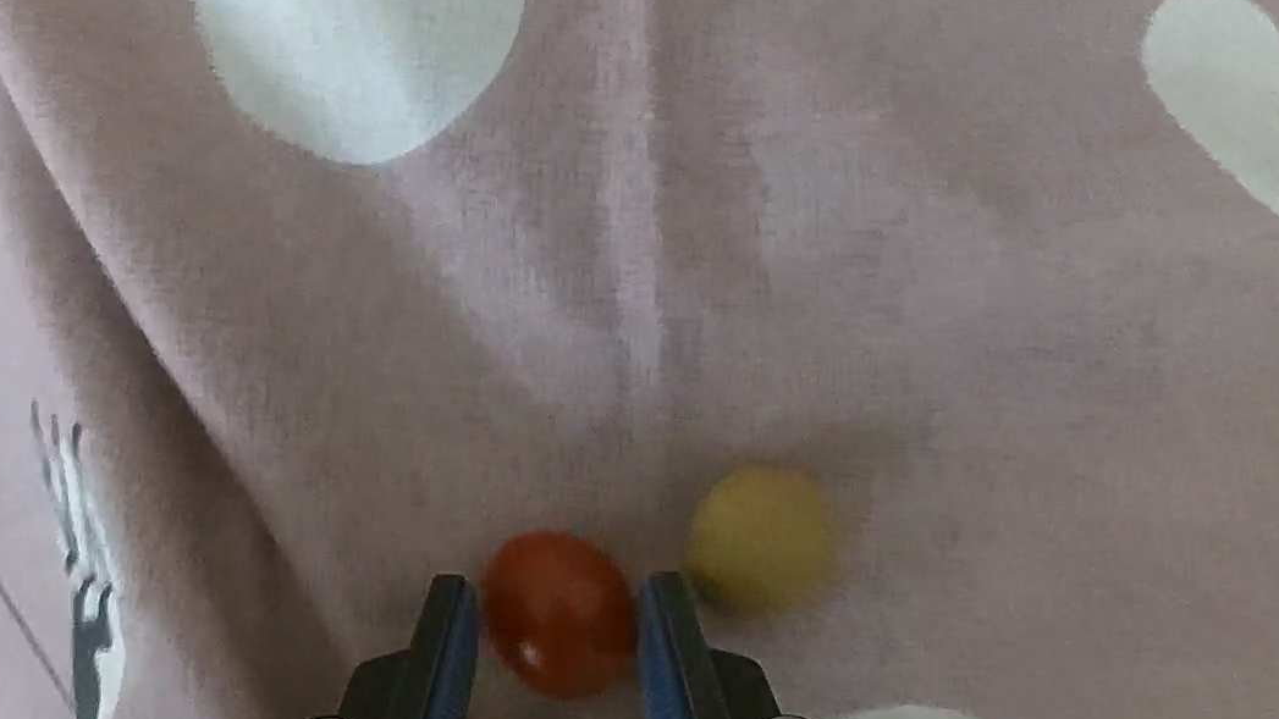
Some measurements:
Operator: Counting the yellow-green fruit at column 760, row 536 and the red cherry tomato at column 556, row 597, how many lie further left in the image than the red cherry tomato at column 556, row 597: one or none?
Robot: None.
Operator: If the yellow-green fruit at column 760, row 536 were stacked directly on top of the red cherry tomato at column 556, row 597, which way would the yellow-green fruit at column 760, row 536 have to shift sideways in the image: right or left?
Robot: Left.
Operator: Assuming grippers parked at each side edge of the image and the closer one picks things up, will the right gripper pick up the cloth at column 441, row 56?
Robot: No.
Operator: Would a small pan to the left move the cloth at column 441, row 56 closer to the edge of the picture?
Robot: No.
